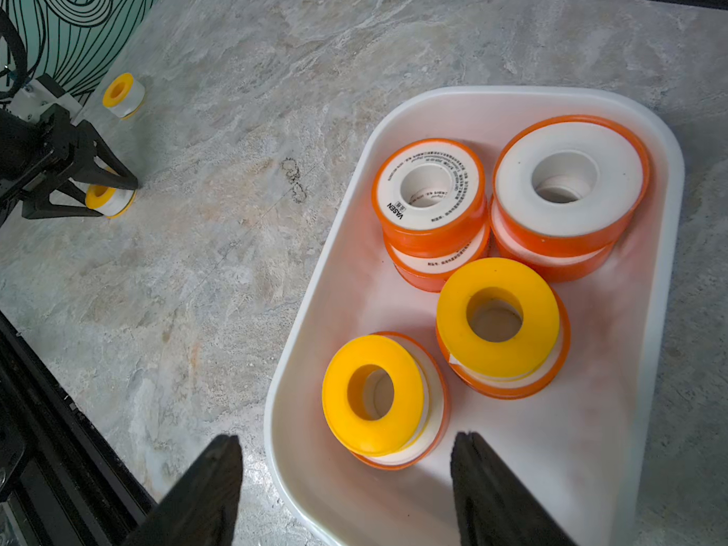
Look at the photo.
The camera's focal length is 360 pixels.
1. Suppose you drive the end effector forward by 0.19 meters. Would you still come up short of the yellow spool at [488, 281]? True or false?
false
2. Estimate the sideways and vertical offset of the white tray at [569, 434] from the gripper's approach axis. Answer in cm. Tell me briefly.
You'd move 12.1 centimeters right and 7.9 centimeters down.
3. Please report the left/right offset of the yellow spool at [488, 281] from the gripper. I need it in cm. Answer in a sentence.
Relative to the jaws, the side-to-side position of the yellow spool at [488, 281] is 7.7 centimeters right.
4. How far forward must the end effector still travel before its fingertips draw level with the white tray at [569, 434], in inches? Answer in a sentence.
The remaining forward travel before the fingers are even with the white tray at [569, 434] is 2.6 inches.
